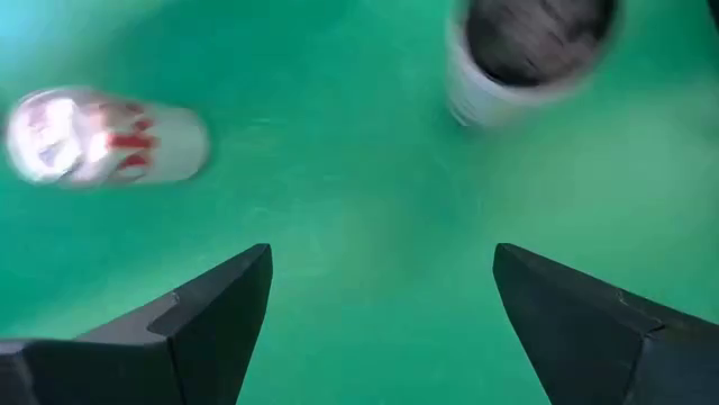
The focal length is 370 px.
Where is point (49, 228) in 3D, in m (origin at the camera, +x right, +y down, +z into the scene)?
(-0.331, 0.030, 0.390)

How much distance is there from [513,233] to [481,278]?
0.147 ft

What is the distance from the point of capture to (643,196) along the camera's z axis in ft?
0.876

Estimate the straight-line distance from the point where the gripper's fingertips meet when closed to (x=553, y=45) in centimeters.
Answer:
10.0

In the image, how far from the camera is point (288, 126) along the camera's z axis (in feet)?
1.052

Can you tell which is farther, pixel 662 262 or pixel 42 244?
pixel 42 244

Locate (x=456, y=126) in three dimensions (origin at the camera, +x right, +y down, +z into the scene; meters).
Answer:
(0.081, -0.060, 0.290)

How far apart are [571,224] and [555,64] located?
18.7 centimetres

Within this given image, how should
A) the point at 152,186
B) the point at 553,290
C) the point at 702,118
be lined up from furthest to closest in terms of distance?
the point at 152,186 → the point at 702,118 → the point at 553,290

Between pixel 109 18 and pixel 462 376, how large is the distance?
0.466 metres

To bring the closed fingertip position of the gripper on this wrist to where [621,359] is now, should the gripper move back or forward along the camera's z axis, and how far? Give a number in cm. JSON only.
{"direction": "back", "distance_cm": 4.6}

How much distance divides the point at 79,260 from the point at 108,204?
0.075m

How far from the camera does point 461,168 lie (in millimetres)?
293

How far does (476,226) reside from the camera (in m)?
0.294

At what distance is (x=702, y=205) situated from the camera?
26.0cm

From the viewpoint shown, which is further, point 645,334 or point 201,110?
point 201,110

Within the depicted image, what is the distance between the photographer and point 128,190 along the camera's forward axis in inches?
14.30

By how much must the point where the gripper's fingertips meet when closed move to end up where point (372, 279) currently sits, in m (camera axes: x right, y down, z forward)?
(0.004, 0.049, 0.208)

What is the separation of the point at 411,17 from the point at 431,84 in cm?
5.6

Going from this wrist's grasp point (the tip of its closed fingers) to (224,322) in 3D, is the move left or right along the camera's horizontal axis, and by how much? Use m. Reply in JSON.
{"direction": "left", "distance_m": 0.038}

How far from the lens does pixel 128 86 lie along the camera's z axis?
35.2 centimetres

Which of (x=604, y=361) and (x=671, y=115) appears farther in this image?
(x=671, y=115)

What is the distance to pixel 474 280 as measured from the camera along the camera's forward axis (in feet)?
0.981

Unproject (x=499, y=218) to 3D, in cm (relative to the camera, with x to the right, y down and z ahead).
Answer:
(11.5, 1.4, 29.0)

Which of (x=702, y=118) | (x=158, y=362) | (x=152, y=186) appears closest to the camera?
(x=158, y=362)

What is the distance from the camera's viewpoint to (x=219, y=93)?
33.2cm

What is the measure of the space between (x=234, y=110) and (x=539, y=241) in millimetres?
283
